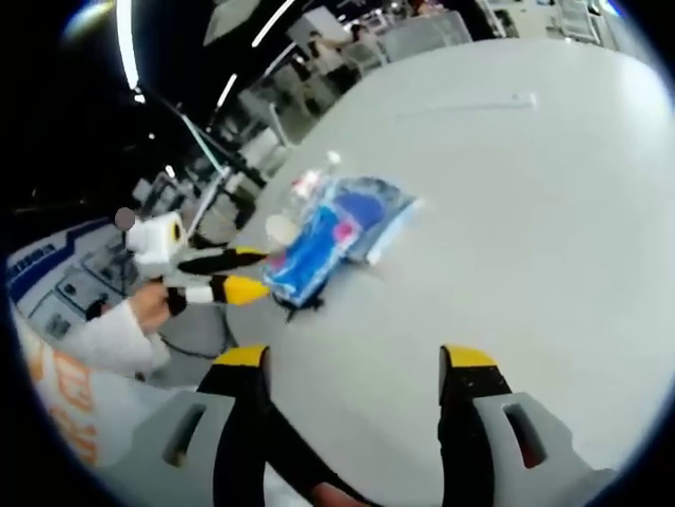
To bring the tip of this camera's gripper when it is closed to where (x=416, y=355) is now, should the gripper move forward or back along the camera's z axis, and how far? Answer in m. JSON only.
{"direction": "forward", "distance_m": 0.051}

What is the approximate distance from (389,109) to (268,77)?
14.302 ft

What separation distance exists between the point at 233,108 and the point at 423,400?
5.031 meters

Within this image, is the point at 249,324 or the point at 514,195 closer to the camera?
the point at 514,195

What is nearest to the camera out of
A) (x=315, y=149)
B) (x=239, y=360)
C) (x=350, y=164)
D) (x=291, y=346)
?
(x=239, y=360)

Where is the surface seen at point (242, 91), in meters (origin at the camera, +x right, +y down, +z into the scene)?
(-2.134, -3.071, 3.243)

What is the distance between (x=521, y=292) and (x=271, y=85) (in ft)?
15.825

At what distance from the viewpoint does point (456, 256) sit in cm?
20.6

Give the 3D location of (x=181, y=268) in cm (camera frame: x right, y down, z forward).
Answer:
(-22.2, 2.9, 23.4)

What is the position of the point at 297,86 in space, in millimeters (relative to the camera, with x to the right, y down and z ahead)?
(-1008, -3109, 3427)

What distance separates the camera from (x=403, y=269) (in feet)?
0.773

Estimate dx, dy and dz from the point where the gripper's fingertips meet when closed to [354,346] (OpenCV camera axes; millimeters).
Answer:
(-6, 50, 92)

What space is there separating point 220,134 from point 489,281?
5.118 metres

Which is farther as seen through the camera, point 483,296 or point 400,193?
point 400,193

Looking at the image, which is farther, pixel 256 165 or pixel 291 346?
pixel 256 165

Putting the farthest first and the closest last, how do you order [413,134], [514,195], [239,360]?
[413,134], [514,195], [239,360]

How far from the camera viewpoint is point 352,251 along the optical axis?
0.906ft

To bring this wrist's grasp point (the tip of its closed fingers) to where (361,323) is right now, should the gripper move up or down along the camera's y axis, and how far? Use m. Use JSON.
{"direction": "down", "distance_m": 0.027}

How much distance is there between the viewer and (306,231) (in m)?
0.294

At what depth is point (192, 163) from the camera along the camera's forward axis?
283.4cm

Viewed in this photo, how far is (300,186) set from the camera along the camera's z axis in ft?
1.289

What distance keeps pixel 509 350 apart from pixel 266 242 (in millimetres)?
473

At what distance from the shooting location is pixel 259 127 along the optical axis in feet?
12.912

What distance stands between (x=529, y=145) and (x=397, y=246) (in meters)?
0.233

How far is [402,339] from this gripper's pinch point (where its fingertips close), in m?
0.084

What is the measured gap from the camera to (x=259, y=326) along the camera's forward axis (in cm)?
33.4

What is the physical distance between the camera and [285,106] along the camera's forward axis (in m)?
3.739
